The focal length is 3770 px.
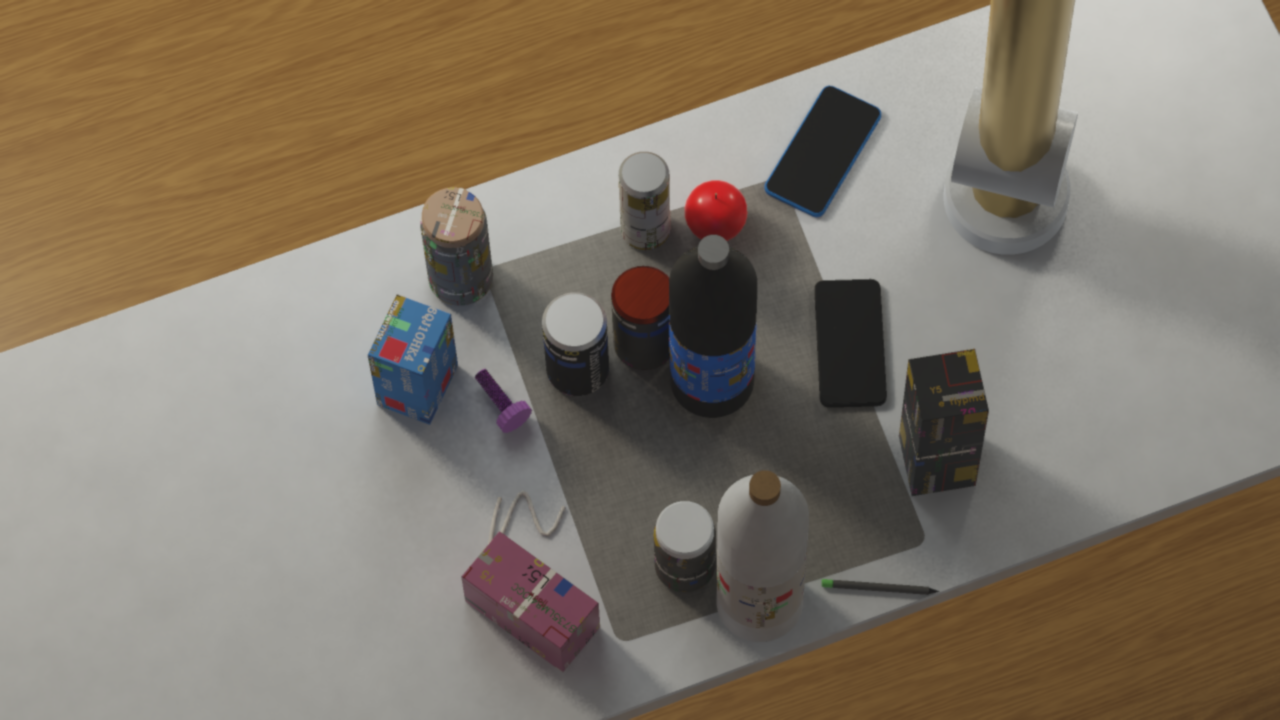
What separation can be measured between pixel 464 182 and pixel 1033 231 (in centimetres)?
112.4

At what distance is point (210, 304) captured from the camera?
13.065 ft

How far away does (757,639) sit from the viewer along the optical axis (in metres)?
3.811

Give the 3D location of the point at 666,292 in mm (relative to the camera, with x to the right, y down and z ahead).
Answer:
(27, -69, 3846)

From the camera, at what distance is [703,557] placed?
376.5 centimetres

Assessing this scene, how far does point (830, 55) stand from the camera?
495.4 cm

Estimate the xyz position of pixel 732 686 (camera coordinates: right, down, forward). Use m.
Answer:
(0.113, 0.398, 4.597)

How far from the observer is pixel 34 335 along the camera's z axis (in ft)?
15.758

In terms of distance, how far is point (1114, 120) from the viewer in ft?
13.313

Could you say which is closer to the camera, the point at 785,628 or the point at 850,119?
the point at 785,628

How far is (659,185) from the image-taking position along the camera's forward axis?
152.86 inches

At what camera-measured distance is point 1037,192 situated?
152.66 inches

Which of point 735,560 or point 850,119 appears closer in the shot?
point 735,560

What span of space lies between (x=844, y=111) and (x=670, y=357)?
1.233 feet

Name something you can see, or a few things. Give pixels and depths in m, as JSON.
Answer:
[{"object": "bolt", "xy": [504, 404], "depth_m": 3.902}]

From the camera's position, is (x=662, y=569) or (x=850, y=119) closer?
(x=662, y=569)

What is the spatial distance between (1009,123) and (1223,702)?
112.0cm

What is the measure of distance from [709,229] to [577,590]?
1.429 ft
